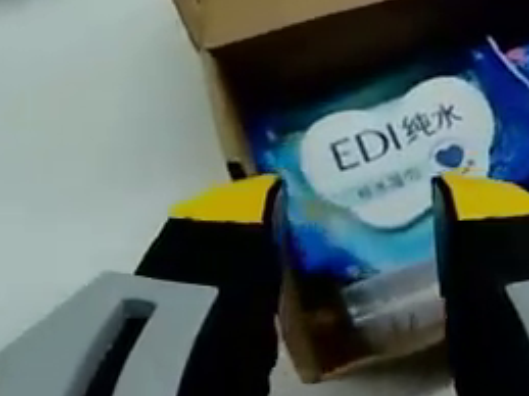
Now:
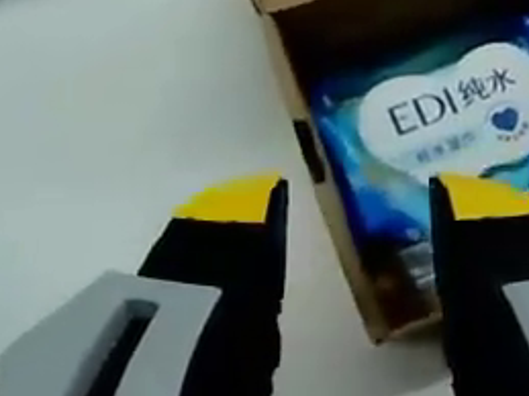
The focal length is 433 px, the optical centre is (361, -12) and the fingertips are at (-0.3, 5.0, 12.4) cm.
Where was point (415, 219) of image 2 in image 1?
[357, 256]
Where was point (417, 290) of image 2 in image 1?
[355, 329]
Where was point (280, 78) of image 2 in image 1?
[217, 116]
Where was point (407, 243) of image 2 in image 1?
[348, 281]
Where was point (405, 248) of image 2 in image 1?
[346, 285]
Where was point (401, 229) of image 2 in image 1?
[342, 267]
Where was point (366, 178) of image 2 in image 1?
[306, 215]
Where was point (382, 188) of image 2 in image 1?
[323, 226]
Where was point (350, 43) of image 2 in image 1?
[301, 74]
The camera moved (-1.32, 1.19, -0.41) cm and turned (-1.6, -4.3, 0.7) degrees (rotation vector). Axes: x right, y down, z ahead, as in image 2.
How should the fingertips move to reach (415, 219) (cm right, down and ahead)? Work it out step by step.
Same point in image 1: (357, 256)
Lens distortion: too large to triangulate
Depth by eye ~ 18.7 cm
Right of the camera ~ 2.6 cm
Down from the camera ~ 11.1 cm
From the fingertips = (right, down, depth) - fingertips = (2.6, 11.1, 18.7) - (-0.3, 5.0, 12.4) = (2.9, 6.1, 6.3) cm
Would closing now pinch that exact spot? no
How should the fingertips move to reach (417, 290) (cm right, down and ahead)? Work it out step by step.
Same point in image 1: (355, 329)
Lens distortion: too large to triangulate
Depth by eye ~ 14.6 cm
Right of the camera ~ 2.3 cm
Down from the camera ~ 12.5 cm
From the fingertips = (right, down, depth) - fingertips = (2.3, 12.5, 14.6) - (-0.3, 5.0, 12.4) = (2.6, 7.5, 2.2) cm
Would closing now pinch that exact spot? no
